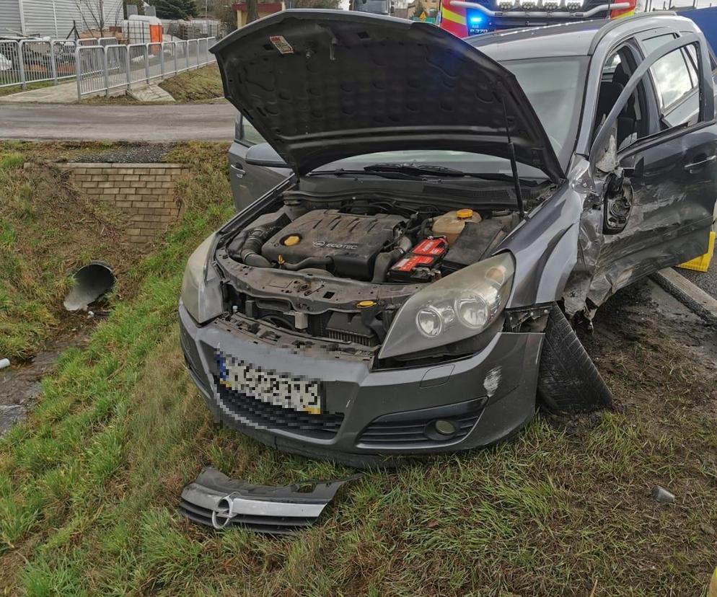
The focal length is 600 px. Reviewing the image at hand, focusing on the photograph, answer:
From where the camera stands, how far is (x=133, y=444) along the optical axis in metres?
3.41

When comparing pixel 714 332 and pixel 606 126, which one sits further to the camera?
pixel 714 332

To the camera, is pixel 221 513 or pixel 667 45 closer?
pixel 221 513

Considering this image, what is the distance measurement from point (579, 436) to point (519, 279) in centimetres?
77

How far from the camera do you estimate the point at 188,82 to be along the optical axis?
18.3 meters

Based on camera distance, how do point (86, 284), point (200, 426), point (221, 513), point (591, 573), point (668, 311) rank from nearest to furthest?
point (591, 573) < point (221, 513) < point (200, 426) < point (668, 311) < point (86, 284)

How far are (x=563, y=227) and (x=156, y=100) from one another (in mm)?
15140

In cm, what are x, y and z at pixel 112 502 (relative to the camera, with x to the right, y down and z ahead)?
(-122, 101, 300)

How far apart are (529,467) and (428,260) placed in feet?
3.11

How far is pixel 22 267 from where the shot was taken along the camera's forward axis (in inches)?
263

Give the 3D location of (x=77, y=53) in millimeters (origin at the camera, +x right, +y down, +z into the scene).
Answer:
(-6409, -5587, 13773)

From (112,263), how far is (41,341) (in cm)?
135

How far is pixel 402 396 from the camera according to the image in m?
2.22

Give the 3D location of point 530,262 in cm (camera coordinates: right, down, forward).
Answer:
(67, -14, 234)

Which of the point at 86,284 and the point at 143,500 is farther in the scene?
the point at 86,284

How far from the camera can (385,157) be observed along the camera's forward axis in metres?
3.55

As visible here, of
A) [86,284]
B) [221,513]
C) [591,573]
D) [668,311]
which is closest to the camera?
[591,573]

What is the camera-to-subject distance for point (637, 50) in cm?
349

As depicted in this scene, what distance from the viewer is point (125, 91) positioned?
15477 millimetres

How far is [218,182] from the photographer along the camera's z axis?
7.75 metres

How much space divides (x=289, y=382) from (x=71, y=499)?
167cm

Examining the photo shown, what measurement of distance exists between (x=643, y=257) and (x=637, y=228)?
268mm

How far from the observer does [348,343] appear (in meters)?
2.45
